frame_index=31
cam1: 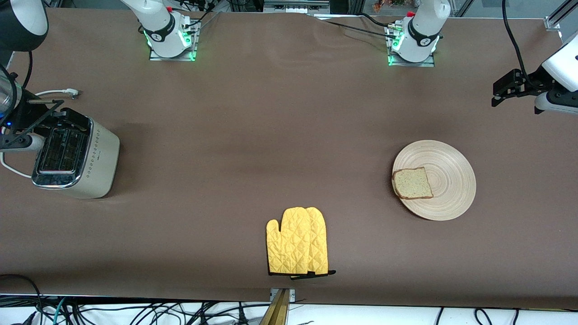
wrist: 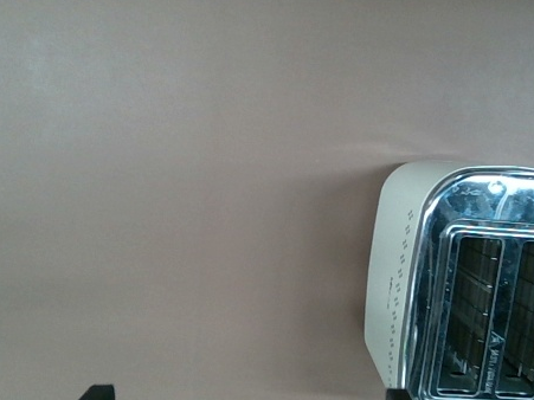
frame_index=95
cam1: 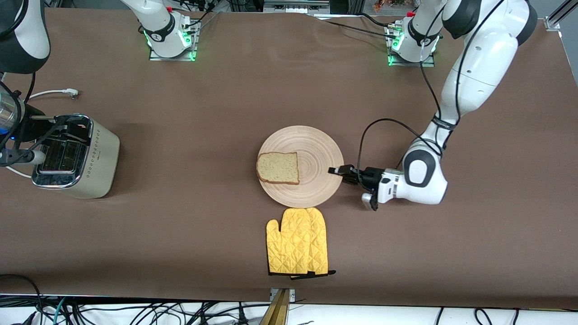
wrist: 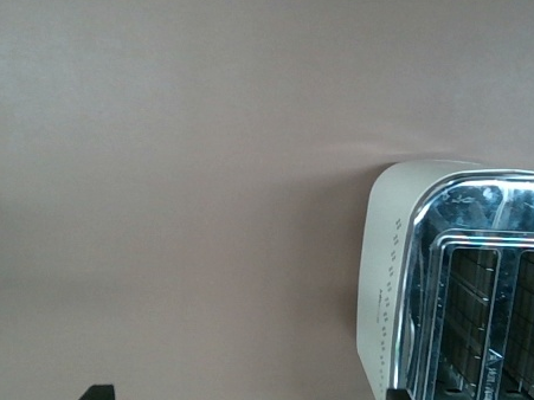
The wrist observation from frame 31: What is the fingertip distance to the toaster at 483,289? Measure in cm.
About 29.3 cm.
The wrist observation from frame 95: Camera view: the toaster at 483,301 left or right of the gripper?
Right.
